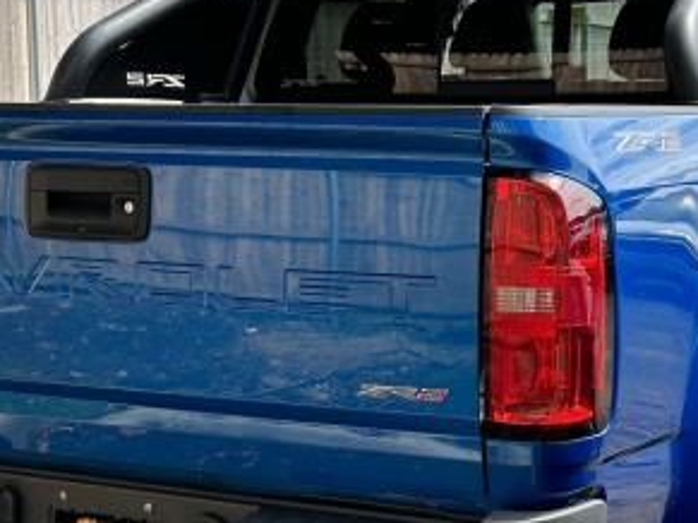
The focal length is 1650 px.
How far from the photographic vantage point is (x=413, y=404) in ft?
9.20

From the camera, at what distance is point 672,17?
3.87 meters

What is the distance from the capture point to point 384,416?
9.29 ft

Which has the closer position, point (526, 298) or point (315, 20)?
point (526, 298)

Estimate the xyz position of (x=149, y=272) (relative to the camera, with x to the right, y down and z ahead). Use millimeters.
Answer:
(-367, 20, 3039)

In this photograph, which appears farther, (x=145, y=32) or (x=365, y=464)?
(x=145, y=32)

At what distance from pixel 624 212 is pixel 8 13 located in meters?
7.33

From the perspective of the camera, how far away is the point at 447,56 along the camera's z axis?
5.02 meters

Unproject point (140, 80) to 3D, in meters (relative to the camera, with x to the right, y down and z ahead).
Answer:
(-0.68, -0.59, 5.42)

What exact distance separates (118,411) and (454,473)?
693 millimetres

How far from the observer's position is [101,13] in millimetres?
10566

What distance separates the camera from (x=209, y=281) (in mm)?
2981

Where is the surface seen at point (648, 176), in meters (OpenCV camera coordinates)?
(0.55, -0.16, 3.00)

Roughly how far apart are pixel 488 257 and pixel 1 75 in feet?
23.9

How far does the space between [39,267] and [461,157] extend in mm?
891

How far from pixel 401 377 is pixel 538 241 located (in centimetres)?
33

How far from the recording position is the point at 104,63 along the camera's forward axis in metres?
5.22

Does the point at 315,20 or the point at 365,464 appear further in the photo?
the point at 315,20

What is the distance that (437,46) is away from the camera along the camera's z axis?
16.5 ft

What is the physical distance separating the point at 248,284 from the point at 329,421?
11.2 inches

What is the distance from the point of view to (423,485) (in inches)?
112
